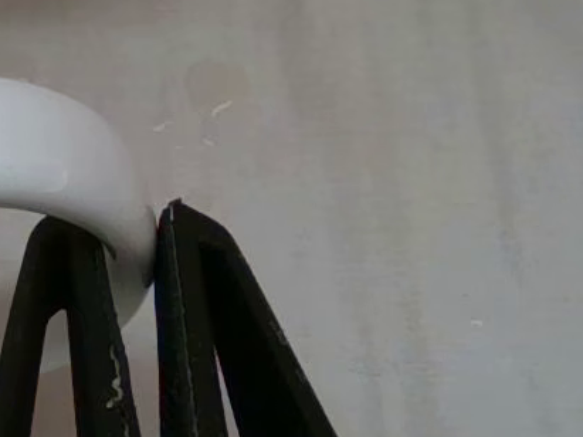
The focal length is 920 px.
- Which is farther out, the spot at <525, 9> or the spot at <10, 170>? Format: JSON
- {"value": "spot at <525, 9>"}
- How far is the spot at <403, 12> from where the picture was taken, in cm? Format: JSON
- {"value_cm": 22.1}
- Say which is nearer to the lens: the spot at <47, 124> or the spot at <185, 155>. Format: JSON
- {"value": "spot at <47, 124>"}
